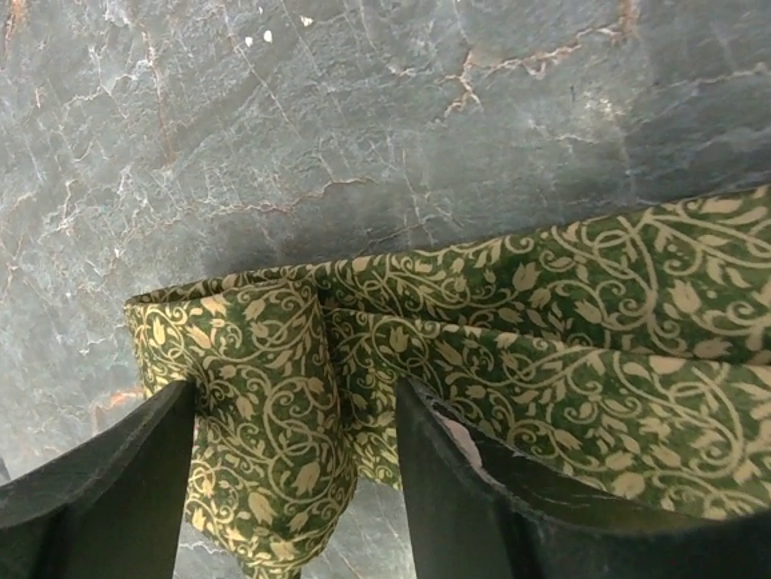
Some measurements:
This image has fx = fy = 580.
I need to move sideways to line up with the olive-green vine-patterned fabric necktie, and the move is 6.5 centimeters to the right.
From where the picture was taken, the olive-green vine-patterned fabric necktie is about 10.9 centimeters away.
